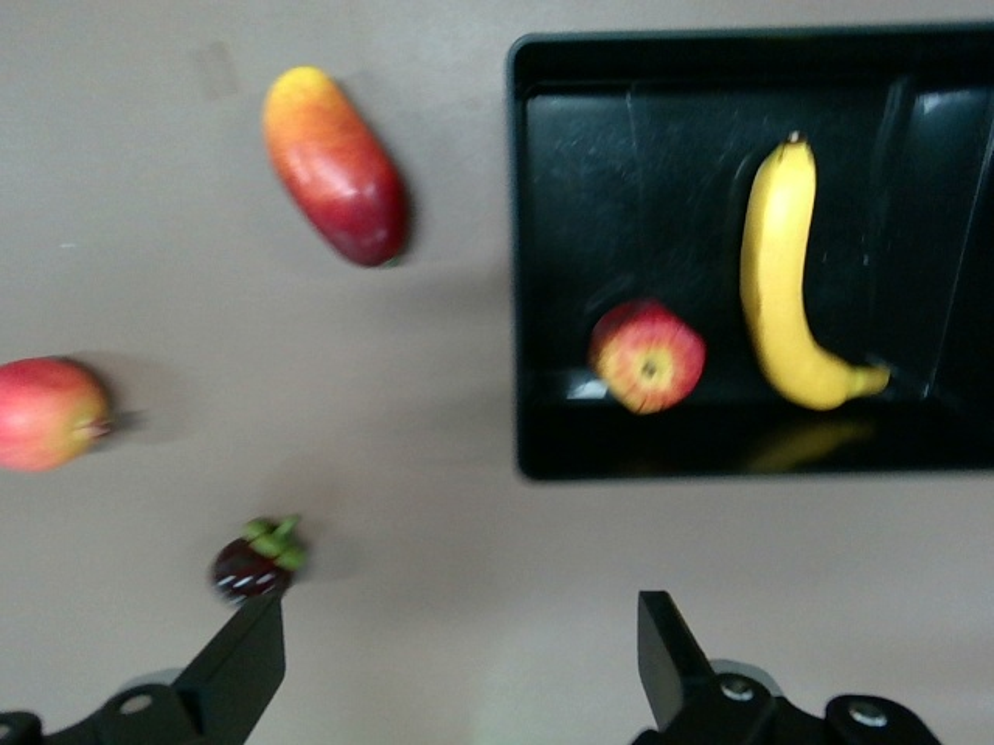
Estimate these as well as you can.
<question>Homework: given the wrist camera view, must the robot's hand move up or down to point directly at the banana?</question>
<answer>up</answer>
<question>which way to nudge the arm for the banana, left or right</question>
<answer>right</answer>
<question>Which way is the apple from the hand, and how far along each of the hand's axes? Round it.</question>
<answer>4 inches to the right, 2 inches up and 9 inches forward</answer>
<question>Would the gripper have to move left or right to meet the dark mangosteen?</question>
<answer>left</answer>
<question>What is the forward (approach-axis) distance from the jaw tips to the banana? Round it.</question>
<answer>9 inches</answer>
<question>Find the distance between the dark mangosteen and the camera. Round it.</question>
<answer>18 inches</answer>
